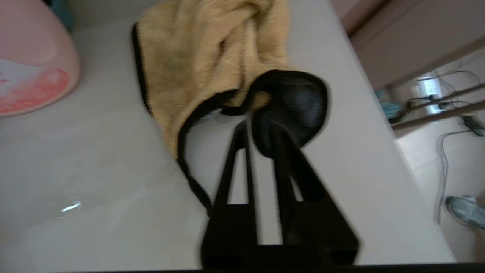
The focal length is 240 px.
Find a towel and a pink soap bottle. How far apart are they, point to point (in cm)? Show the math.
Towel: at (213, 66), depth ≈ 19.0 cm
Pink soap bottle: at (39, 59), depth ≈ 15.5 cm
Difference in the image plane ≈ 10.8 cm
Depth difference = 19.0 - 15.5 = 3.5 cm
Total distance = sqrt(difference in the image plane^2 + depth difference^2) = sqrt(10.8^2 + 3.5^2) = 11.4 cm
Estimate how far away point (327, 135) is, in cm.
25.2
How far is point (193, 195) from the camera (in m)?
0.197
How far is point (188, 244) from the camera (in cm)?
19.0
